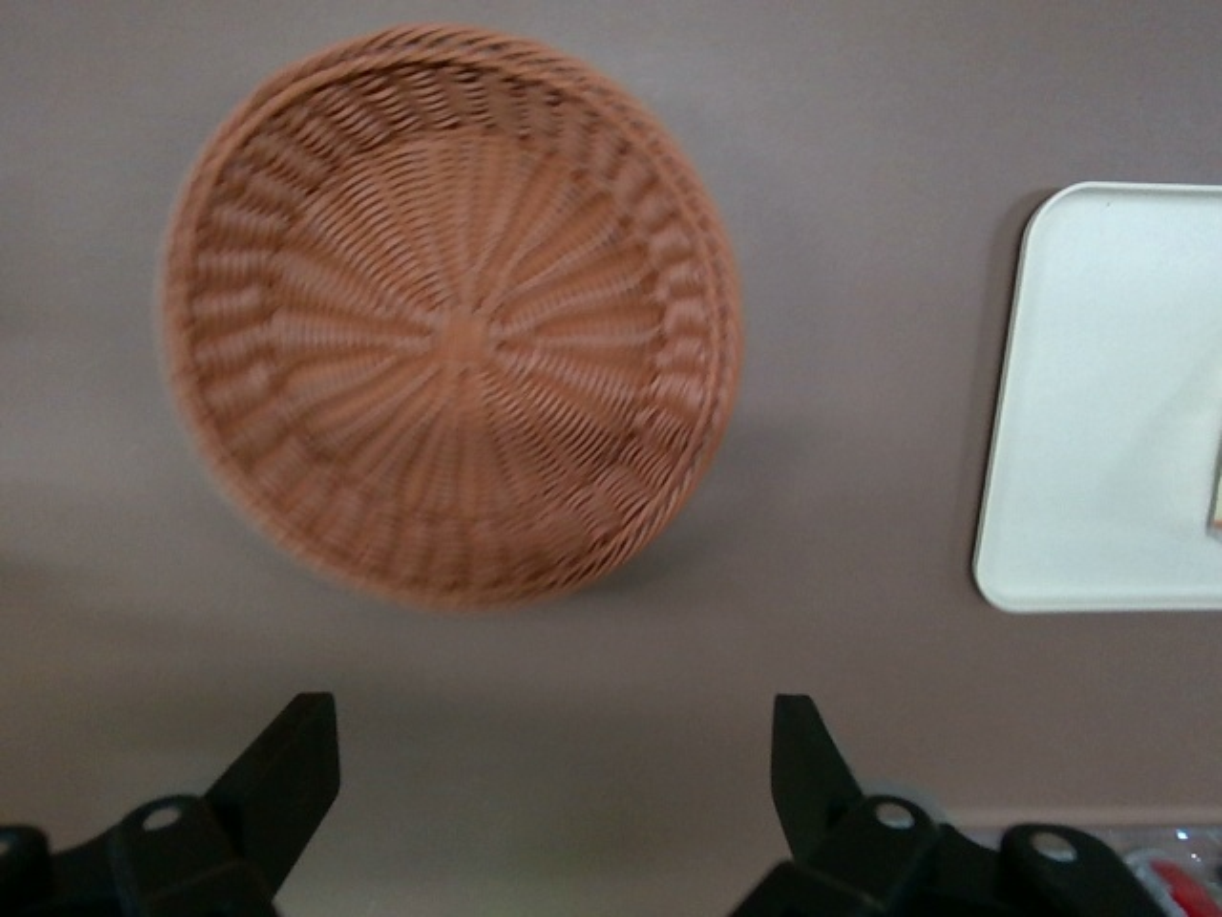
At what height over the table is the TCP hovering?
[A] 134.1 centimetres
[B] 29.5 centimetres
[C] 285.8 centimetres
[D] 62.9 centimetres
B
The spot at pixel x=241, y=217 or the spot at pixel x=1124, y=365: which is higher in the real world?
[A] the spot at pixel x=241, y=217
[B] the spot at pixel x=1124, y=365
A
